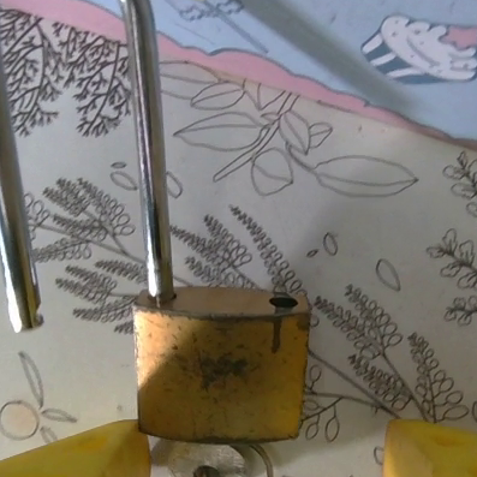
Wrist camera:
In the tool frame, the up-or-down offset from the tool line to the padlock at x=221, y=365 is 0.02 m up.
The lateral move that lines the hand up with the key at x=219, y=471 is 0.01 m to the left.
